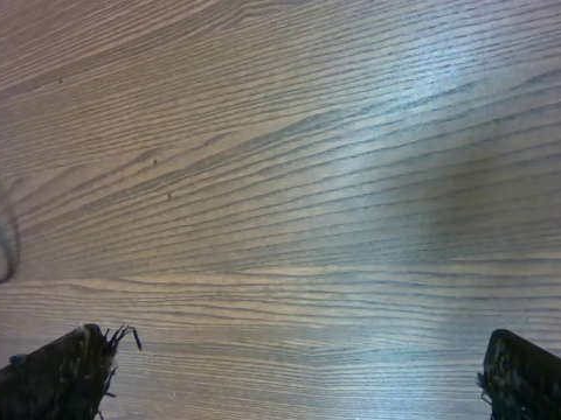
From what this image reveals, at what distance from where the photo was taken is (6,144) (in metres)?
0.425

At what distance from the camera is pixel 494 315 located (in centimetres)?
26.3

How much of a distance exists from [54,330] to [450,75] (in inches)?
19.48

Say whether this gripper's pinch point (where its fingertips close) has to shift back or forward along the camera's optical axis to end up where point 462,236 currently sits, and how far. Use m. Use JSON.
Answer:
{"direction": "forward", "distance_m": 0.166}

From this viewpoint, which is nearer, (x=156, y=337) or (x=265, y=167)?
(x=265, y=167)

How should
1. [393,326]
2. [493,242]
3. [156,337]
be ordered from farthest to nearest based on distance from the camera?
[156,337], [393,326], [493,242]

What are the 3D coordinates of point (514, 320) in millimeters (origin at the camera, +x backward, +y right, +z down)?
(-258, 167, 78)

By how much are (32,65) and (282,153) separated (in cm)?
27.8

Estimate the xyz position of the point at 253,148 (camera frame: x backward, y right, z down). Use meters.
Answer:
(-0.310, -0.022, -0.050)

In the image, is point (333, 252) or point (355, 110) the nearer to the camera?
point (355, 110)

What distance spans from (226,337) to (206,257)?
0.080m

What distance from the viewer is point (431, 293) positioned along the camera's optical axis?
0.278 meters

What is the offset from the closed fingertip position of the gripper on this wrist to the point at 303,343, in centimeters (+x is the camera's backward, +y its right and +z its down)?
(-23.6, 1.5, 8.3)

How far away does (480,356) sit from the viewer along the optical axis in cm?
27.3

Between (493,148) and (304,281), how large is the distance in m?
0.175

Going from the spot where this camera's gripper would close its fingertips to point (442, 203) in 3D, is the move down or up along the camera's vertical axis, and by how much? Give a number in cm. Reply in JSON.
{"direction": "up", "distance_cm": 3.9}

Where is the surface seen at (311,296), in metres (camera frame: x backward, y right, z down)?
(-0.318, 0.027, 0.073)

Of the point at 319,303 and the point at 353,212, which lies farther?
the point at 319,303

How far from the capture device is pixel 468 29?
23.3 cm

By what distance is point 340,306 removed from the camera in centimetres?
30.9

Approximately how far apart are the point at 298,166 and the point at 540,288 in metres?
0.193

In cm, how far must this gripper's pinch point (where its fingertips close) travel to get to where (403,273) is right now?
20.8

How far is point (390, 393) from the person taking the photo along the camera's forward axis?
308 millimetres

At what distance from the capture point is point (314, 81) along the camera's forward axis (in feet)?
0.915

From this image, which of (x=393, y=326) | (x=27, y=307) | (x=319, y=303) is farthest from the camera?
(x=27, y=307)

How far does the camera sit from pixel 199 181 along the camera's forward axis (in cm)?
33.7

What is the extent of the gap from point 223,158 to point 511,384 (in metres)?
0.274
